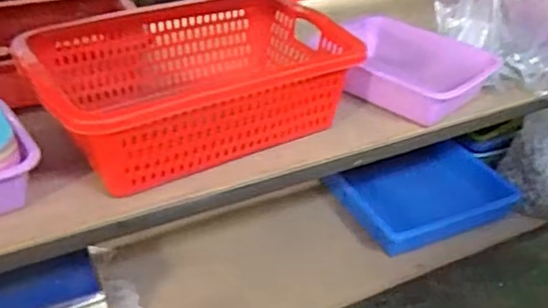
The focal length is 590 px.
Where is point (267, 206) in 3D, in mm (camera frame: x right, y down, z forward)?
(-15, 121, 1356)

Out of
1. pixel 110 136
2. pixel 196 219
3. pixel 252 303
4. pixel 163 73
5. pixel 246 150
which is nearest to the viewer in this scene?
pixel 110 136

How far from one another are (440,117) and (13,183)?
66.1 centimetres

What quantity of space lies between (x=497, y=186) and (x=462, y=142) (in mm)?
142

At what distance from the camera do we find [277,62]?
1.07 m

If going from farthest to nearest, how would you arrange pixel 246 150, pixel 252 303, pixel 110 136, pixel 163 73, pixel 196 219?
1. pixel 196 219
2. pixel 252 303
3. pixel 163 73
4. pixel 246 150
5. pixel 110 136

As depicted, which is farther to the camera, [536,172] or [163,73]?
[536,172]

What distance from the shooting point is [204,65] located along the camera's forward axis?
1014mm

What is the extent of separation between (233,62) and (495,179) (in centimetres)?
77.7

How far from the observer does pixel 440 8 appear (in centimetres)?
125.5

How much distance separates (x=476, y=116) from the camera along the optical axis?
1.06m

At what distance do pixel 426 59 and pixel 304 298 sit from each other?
0.54 m

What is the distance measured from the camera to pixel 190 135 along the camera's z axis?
79.1 centimetres

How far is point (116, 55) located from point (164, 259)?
402 millimetres

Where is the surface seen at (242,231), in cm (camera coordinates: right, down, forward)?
(-6.6, 16.2, 124.5)

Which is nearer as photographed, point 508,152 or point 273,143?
point 273,143

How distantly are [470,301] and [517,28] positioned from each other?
0.69 meters

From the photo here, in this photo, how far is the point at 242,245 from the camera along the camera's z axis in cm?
119.3

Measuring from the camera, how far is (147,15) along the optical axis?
3.195 feet

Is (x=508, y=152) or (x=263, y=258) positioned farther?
(x=508, y=152)

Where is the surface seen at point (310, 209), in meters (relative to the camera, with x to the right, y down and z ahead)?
(0.082, 0.126, 1.338)

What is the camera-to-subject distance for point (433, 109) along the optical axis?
981 millimetres

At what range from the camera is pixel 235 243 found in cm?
119.7
